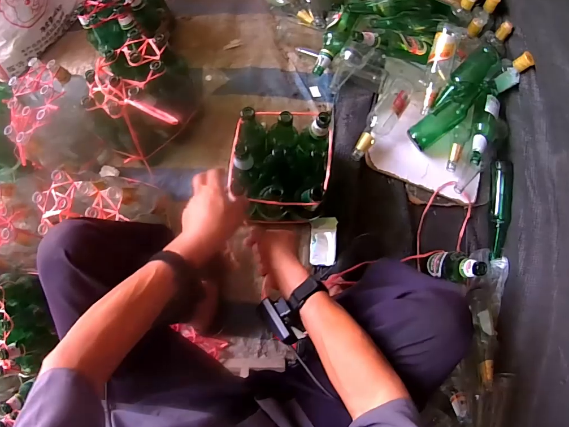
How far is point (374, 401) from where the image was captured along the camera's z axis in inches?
12.68

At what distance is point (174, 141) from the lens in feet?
2.714

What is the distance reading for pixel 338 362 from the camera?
14.43 inches

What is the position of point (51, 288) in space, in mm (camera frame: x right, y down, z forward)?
(-291, 95, 362)

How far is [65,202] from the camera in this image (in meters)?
0.564

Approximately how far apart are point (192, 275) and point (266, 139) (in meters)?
0.358

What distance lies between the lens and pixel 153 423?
0.370 meters

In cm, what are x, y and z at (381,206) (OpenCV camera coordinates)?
(24.6, -1.9, 85.9)

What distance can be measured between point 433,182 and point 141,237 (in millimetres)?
715

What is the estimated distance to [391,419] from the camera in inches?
11.19

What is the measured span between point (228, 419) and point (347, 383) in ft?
0.542

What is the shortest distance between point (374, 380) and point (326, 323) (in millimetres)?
97

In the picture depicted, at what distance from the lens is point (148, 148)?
76.2 centimetres

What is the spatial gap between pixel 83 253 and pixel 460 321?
47.1 cm

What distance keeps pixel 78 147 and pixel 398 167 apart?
0.802m

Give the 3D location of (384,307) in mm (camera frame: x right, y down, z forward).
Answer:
(139, 123, 445)

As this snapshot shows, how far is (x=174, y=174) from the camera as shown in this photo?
0.829 metres

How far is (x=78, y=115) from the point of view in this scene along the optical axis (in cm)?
70.8
